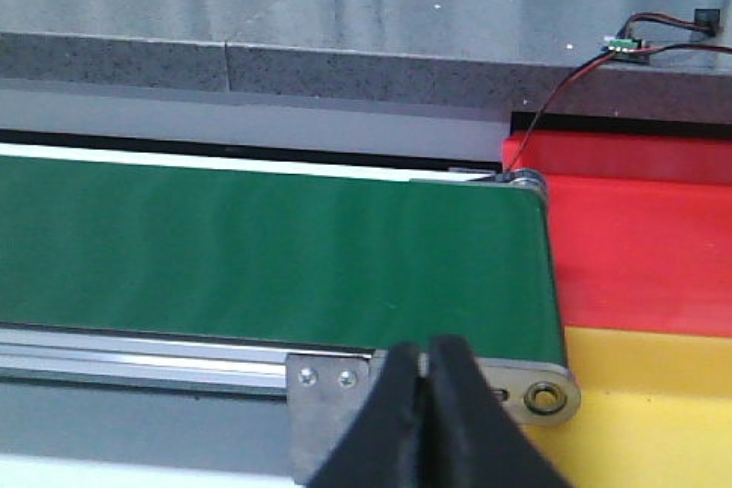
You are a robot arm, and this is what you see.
For alignment with the red tray at (x=713, y=250), the direction of travel is right.
For the fingertips to be even with the yellow tray at (x=728, y=457), the arm must advance 17.7 cm.
To line the gripper up with the yellow tray at (x=728, y=457), it needs to move 13.4 cm to the right.
Pointing the TCP at the yellow tray at (x=728, y=457) means moving it in the image down.
Along the gripper's pointing direction, the red tray at (x=713, y=250) lies ahead of the fingertips by 35.8 cm.
